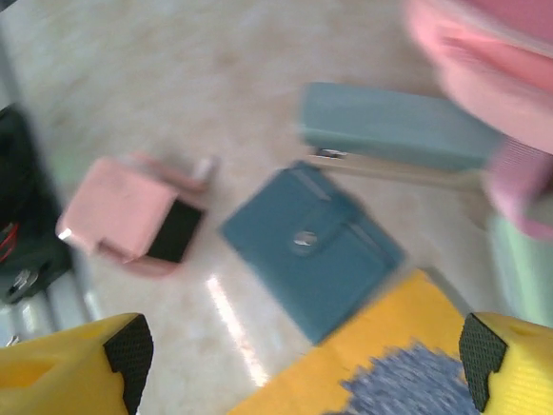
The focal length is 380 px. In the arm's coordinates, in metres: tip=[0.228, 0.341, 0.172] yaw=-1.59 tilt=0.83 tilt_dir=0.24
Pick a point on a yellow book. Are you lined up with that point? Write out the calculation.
Yellow book: at (381, 368)
Going straight down, the gripper lands at: (370, 325)
Offset right in the picture ≈ 0.004 m
Offset up in the picture ≈ -0.024 m
Picture right, in the arm's axes = (cos(yaw), sin(yaw)) = (cos(-1.59), sin(-1.59)) = (-0.019, -1.000)
Picture up, in the arm's axes = (-sin(yaw), cos(yaw)) = (1.000, -0.019)
Move = offset right × picture right + offset up × picture up = 0.004 × (-0.019, -1.000) + (-0.024) × (1.000, -0.019) = (-0.024, -0.004) m
Goal = tip + move = (0.228, 0.341) + (-0.024, -0.004) = (0.204, 0.337) m
Distance to move = √((-0.024)² + (-0.004)²) = 0.024 m
Lined up (within 0.02 m)? 0.024 ≥ 0.02, so no
